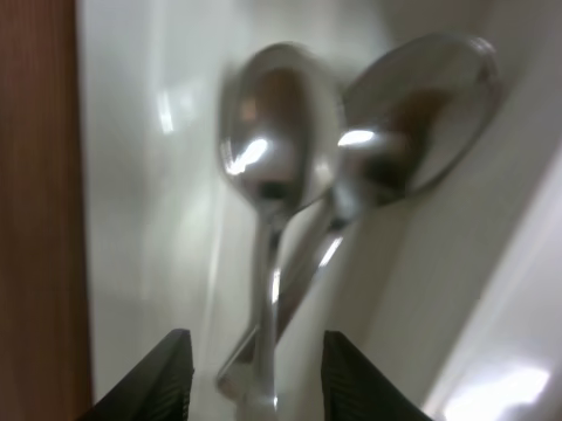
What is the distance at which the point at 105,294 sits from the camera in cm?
12.1

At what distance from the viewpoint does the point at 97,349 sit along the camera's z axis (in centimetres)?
13.2

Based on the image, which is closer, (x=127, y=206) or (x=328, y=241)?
(x=127, y=206)

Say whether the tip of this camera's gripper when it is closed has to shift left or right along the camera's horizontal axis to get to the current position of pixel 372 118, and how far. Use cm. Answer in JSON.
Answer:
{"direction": "right", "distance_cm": 3.4}

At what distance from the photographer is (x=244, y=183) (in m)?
0.128

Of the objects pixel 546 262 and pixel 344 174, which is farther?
pixel 546 262

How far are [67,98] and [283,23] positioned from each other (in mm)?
94

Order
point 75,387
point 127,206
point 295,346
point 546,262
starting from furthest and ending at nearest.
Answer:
point 75,387, point 295,346, point 546,262, point 127,206

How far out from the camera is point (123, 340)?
0.129 meters

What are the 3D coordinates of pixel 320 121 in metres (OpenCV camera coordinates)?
(0.011, -0.026, 0.112)

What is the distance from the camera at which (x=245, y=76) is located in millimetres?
114

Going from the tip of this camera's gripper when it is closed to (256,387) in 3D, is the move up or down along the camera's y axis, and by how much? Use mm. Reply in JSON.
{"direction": "down", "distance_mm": 55}

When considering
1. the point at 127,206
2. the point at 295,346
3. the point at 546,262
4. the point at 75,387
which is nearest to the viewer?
the point at 127,206

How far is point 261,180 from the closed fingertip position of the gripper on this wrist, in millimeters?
54

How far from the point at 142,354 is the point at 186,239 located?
0.149 feet

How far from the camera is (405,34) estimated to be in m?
0.121

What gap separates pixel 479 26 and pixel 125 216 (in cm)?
11.8

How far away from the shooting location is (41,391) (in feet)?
0.776

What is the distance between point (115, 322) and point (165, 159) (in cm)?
5.9

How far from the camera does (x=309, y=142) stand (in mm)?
115

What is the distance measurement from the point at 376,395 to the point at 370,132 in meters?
0.075

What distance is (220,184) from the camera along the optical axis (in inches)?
6.10

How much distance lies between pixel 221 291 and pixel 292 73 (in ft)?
0.354

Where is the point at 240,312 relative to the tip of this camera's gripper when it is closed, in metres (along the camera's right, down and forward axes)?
(-0.012, 0.014, 0.083)

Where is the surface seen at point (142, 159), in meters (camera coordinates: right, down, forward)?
(-0.038, -0.014, 0.102)

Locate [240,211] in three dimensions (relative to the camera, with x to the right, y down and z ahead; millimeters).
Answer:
(-17, 0, 158)

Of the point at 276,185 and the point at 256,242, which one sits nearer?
the point at 276,185
